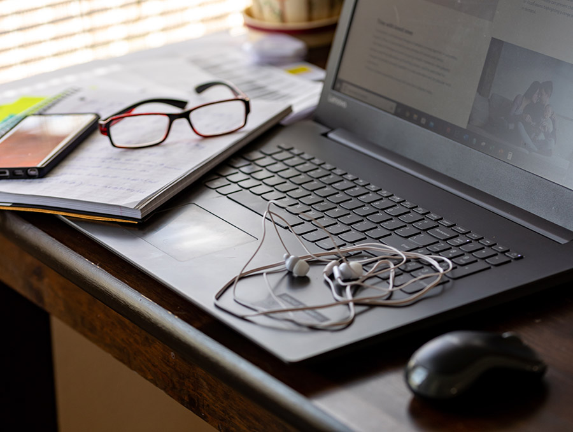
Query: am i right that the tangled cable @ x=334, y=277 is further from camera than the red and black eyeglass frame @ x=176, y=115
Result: No
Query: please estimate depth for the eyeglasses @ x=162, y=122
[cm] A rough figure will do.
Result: 103
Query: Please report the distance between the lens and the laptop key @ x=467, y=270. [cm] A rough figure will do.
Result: 77
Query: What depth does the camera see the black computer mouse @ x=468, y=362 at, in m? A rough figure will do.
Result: 0.67
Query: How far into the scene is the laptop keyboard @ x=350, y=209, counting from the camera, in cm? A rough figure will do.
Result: 86
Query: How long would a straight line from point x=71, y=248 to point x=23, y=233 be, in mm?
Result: 57
